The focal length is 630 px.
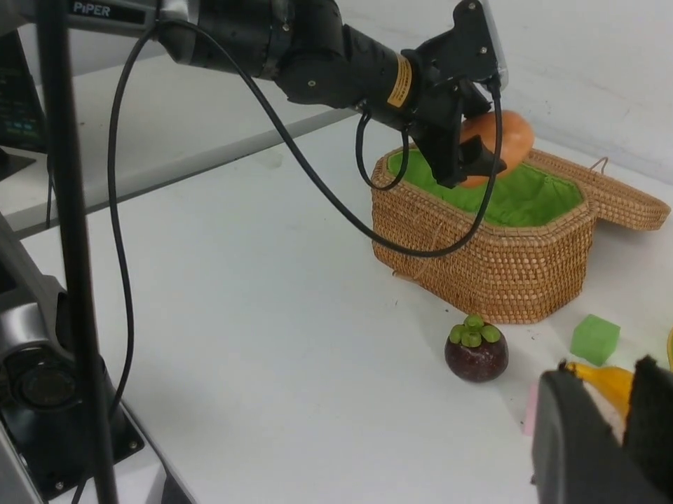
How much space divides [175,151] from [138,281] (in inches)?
17.55

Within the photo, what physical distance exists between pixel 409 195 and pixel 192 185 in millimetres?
486

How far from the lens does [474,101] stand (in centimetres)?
58.4

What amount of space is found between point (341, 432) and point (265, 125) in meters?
0.829

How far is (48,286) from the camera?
535 millimetres

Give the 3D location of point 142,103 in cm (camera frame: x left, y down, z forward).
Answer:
(43.9, -33.6, 146.7)

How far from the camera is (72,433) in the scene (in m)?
0.575

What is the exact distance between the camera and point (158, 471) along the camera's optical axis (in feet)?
1.995

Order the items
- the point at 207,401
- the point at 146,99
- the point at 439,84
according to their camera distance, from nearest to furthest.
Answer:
1. the point at 439,84
2. the point at 207,401
3. the point at 146,99

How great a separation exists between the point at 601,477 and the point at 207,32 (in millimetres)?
427

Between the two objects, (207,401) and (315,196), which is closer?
(207,401)

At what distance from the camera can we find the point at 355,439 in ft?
2.003

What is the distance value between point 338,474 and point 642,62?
75.0 centimetres

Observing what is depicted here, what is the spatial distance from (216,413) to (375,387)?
0.165m

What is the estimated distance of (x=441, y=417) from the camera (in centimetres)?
62.3

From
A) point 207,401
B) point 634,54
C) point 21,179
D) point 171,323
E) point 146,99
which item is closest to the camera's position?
point 207,401

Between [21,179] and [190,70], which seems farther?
[190,70]

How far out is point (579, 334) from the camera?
66.3 centimetres

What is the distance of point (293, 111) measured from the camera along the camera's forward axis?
131.1 centimetres

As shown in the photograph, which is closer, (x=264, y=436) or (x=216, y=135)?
(x=264, y=436)

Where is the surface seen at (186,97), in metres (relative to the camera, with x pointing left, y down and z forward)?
(0.344, -0.354, 1.476)

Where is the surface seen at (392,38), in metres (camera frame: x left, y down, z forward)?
(-0.119, -0.450, 1.349)

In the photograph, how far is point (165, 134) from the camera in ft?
4.310
